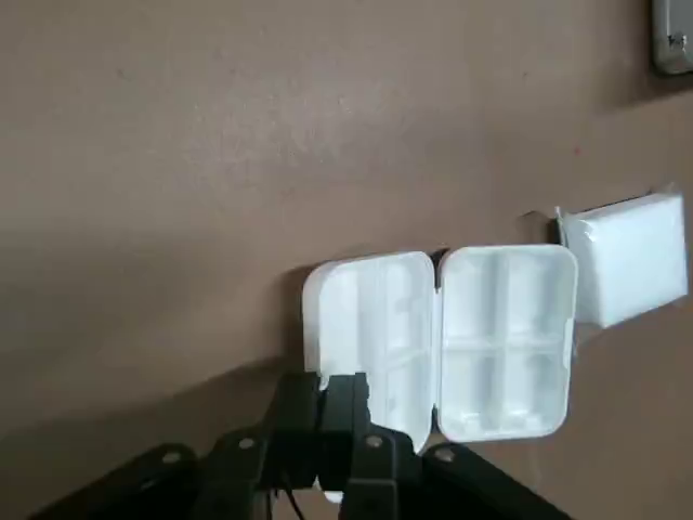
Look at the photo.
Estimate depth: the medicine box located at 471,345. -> 23cm.
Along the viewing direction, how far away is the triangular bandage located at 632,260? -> 26cm.
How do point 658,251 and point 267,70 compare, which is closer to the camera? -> Point 267,70.
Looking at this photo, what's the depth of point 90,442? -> 17cm.
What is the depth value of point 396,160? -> 21cm.
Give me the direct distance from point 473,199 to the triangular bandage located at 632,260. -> 11cm.
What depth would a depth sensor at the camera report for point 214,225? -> 18cm.
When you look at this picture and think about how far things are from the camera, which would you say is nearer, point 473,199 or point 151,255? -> Point 151,255.
